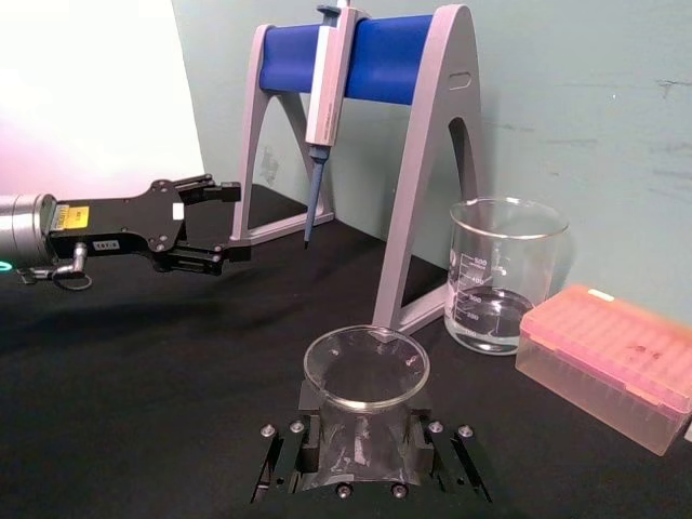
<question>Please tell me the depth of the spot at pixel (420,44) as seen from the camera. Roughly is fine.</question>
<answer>Roughly 34 cm.</answer>
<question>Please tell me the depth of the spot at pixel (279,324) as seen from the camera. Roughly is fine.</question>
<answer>Roughly 43 cm.</answer>
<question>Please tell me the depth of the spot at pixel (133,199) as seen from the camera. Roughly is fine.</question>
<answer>Roughly 35 cm.</answer>
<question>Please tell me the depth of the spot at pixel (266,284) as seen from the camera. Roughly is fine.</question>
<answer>Roughly 49 cm.</answer>
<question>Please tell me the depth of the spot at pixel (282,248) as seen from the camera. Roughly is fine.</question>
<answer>Roughly 59 cm.</answer>
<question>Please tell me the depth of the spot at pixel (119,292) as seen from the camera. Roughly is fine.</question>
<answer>Roughly 49 cm.</answer>
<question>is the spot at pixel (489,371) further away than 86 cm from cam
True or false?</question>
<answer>False.</answer>
